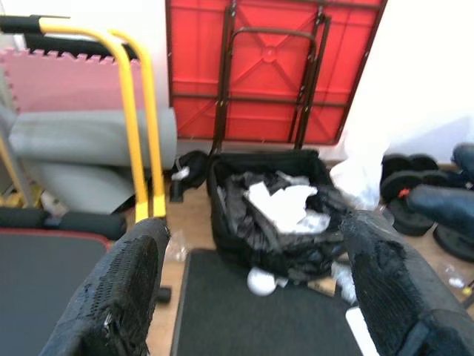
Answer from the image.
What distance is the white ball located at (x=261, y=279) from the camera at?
104.3 centimeters
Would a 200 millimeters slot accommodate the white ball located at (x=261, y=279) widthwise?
yes
